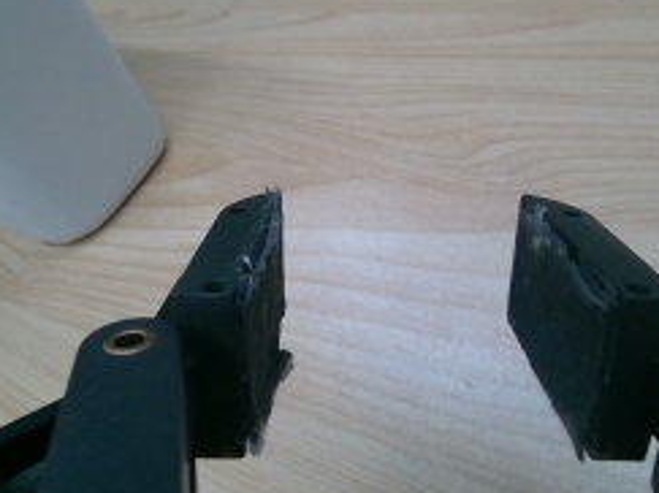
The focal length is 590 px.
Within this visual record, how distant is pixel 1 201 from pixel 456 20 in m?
0.194

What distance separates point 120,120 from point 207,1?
0.458 feet

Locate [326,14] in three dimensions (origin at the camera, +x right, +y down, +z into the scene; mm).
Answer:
(-1, -113, 281)

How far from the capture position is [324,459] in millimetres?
153

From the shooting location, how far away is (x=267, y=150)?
0.233 meters

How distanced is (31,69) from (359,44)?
0.435 ft

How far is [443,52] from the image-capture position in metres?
0.236

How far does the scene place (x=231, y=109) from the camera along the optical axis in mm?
257

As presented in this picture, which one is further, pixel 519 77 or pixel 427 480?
pixel 519 77

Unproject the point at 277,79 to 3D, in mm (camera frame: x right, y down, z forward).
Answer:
(-23, -74, 260)

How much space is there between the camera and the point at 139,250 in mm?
221

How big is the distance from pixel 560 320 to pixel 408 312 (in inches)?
3.37

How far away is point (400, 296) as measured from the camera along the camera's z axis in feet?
0.571

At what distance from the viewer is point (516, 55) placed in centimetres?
22.2

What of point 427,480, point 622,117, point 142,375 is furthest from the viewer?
point 622,117

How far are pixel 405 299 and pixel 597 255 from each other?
0.312 feet

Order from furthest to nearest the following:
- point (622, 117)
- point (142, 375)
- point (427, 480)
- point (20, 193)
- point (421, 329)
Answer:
point (20, 193)
point (622, 117)
point (421, 329)
point (427, 480)
point (142, 375)

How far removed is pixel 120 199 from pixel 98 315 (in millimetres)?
50

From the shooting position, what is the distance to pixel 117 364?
0.220 ft

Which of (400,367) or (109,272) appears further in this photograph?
(109,272)

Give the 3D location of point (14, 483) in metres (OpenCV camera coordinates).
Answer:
(-0.035, 0.026, 0.067)

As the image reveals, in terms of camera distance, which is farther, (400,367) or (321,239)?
(321,239)

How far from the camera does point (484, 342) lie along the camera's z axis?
0.158m
